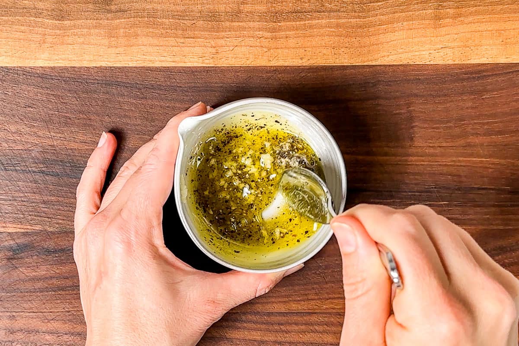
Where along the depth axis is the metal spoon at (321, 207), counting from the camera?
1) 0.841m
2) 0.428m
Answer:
2
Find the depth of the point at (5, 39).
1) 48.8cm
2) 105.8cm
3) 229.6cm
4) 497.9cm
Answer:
1
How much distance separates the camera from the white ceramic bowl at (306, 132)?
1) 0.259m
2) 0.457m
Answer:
2
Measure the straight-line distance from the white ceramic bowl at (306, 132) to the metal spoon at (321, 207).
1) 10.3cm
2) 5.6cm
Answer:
2
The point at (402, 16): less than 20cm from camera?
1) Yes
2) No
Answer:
2
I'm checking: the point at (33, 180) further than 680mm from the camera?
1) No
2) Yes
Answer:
1
